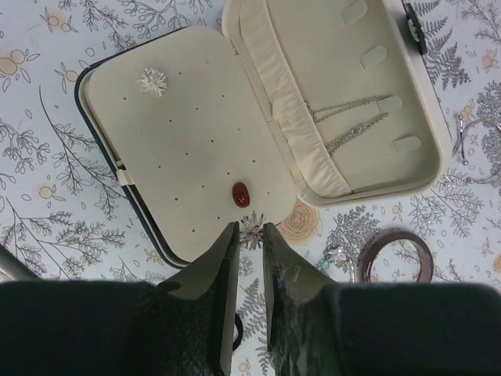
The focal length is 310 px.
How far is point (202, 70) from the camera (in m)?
0.213
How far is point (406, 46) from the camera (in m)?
0.145
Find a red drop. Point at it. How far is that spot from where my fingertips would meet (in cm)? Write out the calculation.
Where the fingertips would meet: pixel (251, 229), depth ≈ 14.9 cm
Red drop: pixel (240, 192), depth ≈ 22.1 cm
Forward = object depth - fingertip depth = 22.1 - 14.9 = 7.2 cm
Right of the fingertips ≈ -0.8 cm
Down from the fingertips ≈ -1.8 cm
Distance = √(forward² + right² + down²) = √(7.2² + (-0.8)² + (-1.8)²) = 7.5 cm
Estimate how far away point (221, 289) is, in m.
0.075
